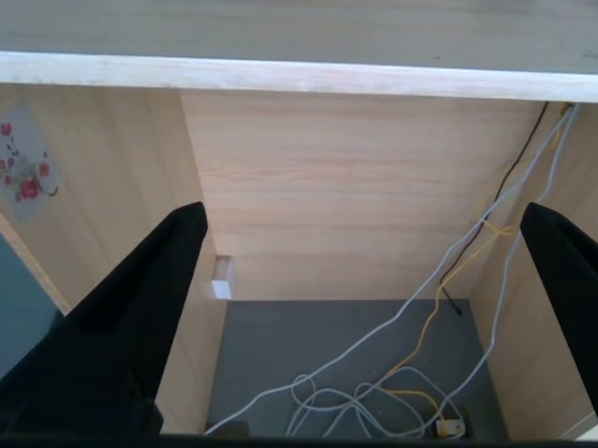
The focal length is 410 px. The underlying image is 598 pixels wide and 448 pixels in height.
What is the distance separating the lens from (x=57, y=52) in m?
0.218

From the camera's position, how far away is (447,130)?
836 mm

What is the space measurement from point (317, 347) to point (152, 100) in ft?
2.528

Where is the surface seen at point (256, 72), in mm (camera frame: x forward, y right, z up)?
(212, -20, 74)

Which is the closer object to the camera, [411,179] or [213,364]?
[411,179]

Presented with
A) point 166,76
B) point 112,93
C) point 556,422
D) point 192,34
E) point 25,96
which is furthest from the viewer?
point 556,422

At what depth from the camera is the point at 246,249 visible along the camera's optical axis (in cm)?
108.9

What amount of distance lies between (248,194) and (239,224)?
100 millimetres

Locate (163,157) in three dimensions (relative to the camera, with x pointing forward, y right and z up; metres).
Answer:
(0.717, -0.218, 0.108)

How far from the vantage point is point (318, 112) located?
2.687 feet

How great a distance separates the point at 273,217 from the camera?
1.012 m

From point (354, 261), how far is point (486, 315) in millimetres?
394

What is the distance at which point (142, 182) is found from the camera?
0.619m

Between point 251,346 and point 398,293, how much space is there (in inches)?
17.74

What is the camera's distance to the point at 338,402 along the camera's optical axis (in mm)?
1062

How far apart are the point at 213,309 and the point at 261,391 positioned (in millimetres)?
248

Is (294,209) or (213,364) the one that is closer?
(294,209)

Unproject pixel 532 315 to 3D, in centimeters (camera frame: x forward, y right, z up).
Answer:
(89.3, 52.9, -20.7)

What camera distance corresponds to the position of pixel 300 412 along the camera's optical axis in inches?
41.46

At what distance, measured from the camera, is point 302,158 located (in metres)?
0.893

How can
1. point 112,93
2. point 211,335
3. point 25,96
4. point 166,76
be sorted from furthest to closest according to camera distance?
point 211,335 > point 112,93 > point 25,96 > point 166,76

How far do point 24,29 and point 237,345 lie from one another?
3.380 feet

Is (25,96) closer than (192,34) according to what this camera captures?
No
